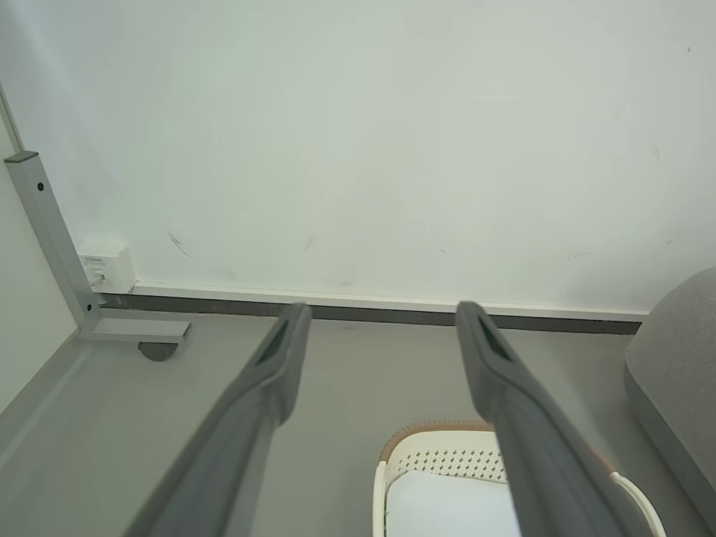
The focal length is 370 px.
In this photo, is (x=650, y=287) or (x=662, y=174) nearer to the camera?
(x=662, y=174)

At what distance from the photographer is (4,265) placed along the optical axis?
51.6 cm

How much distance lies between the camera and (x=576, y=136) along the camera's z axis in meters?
0.64

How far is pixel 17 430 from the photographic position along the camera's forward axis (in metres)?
0.56

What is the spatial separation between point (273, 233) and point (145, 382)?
36.7 cm

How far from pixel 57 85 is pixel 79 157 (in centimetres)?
12.0

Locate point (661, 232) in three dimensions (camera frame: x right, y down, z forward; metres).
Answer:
(0.645, -0.078, 0.733)

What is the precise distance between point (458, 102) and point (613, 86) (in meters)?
0.26

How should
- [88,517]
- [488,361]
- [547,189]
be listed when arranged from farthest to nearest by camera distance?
[547,189] → [88,517] → [488,361]

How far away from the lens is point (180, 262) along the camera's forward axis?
31.01 inches

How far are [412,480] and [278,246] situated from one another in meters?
0.50

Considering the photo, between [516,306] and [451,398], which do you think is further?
[516,306]

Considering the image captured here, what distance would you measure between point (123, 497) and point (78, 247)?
0.49m

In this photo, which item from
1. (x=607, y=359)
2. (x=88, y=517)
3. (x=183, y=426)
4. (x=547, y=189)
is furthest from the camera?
(x=607, y=359)

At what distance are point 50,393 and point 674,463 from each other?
105.1 centimetres

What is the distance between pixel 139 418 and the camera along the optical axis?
2.005ft

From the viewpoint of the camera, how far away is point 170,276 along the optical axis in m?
0.81

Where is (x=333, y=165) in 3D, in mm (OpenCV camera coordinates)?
(-44, -187, 678)

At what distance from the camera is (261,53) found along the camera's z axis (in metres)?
0.59

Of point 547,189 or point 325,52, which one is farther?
point 547,189

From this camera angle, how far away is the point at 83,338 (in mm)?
678

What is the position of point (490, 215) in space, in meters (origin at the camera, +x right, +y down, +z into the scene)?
(0.266, -0.107, 0.722)

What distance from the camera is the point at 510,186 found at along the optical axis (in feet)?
2.27
